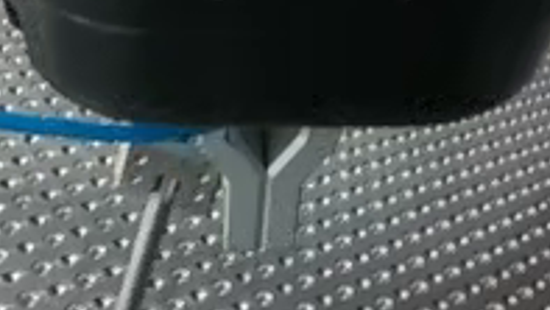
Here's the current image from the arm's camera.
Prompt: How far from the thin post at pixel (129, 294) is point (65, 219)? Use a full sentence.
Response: The Euclidean distance from point (65, 219) to the thin post at pixel (129, 294) measures 4.8 in.

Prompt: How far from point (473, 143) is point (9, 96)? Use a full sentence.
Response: The Euclidean distance from point (9, 96) to point (473, 143) measures 12.0 in.

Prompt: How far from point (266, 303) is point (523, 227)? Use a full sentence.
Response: The Euclidean distance from point (523, 227) to point (266, 303) measures 7.6 in.

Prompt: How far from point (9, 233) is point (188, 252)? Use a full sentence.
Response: The Euclidean distance from point (188, 252) to point (9, 233) measures 3.3 in.

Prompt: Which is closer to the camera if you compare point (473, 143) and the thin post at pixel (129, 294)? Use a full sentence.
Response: In the depth comparison of point (473, 143) and the thin post at pixel (129, 294), the closer one is the thin post at pixel (129, 294).

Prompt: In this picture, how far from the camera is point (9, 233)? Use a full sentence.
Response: Measured from the camera, point (9, 233) is 14.9 in away.

